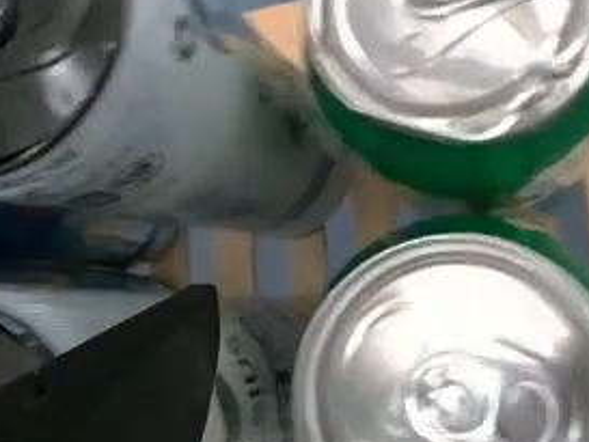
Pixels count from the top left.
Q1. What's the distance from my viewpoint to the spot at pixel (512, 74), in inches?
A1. 4.3 inches

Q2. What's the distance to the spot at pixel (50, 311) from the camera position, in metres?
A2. 0.119 metres

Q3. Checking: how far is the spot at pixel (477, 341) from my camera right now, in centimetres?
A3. 11.2 centimetres

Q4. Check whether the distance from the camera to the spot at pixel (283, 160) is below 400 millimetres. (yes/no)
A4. Yes

